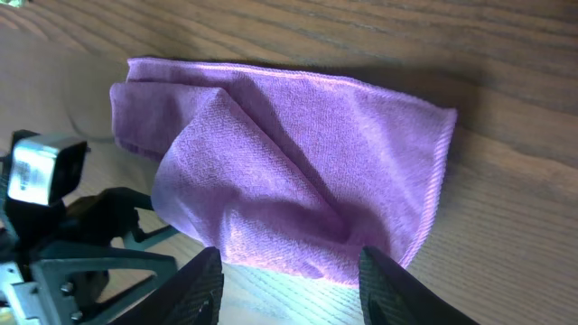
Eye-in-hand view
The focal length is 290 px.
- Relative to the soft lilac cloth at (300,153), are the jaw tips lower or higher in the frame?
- lower
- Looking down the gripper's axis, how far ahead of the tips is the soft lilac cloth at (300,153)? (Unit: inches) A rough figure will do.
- 5 in
